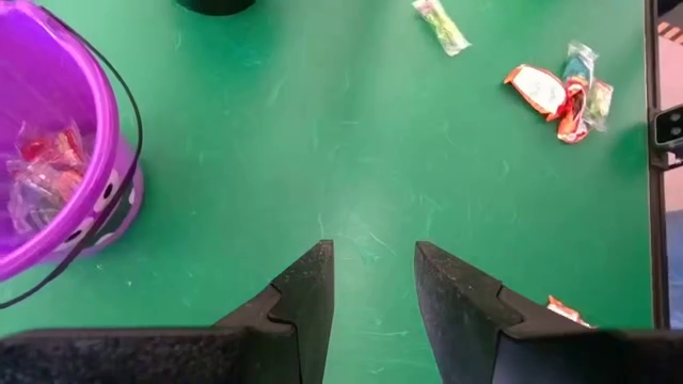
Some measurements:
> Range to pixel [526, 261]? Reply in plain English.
The camera's distance to pixel [526, 261] comes out to 356 mm.
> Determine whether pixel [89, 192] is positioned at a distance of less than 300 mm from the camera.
Yep.
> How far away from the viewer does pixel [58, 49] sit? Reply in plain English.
From where the picture was taken, pixel [58, 49] is about 200 mm away.
